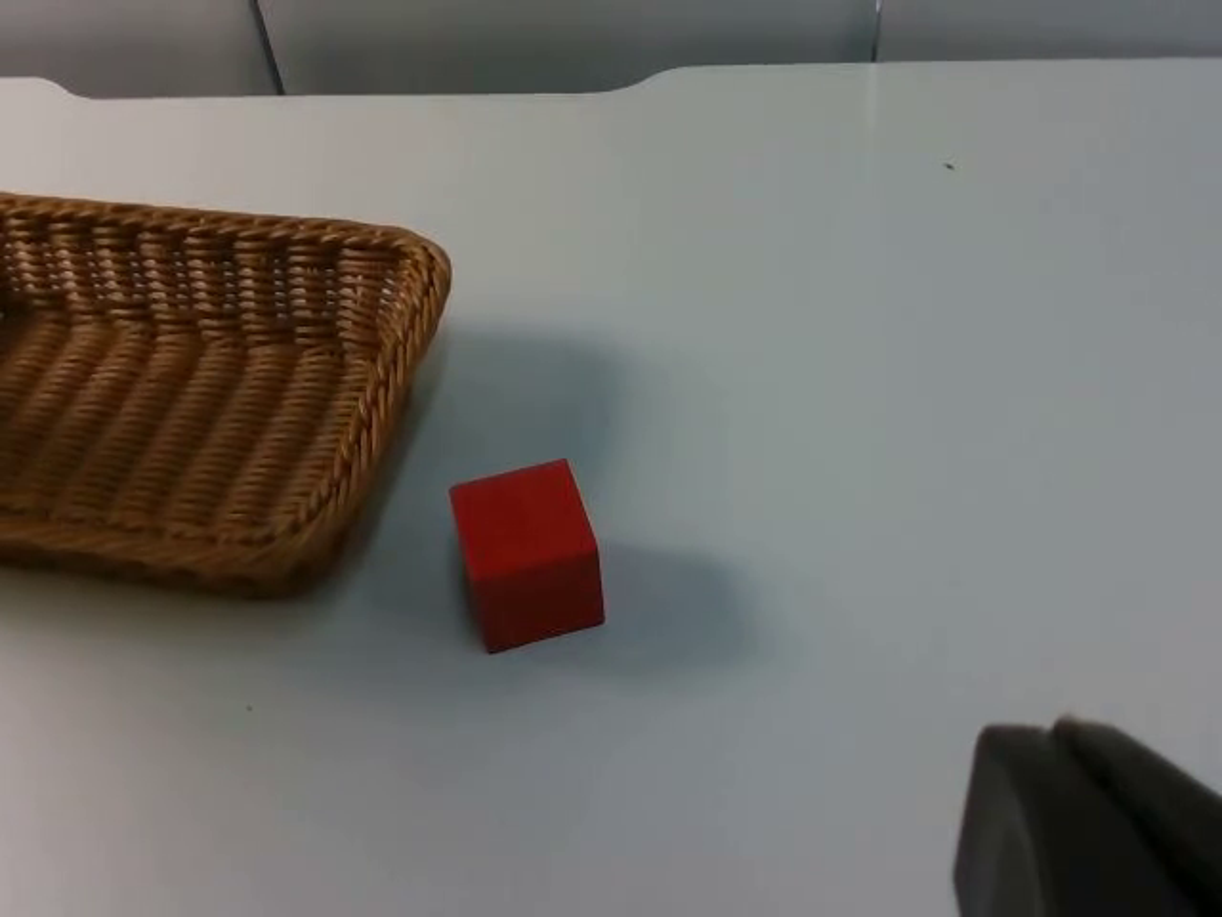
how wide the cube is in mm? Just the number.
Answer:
52
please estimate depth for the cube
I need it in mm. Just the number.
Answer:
436
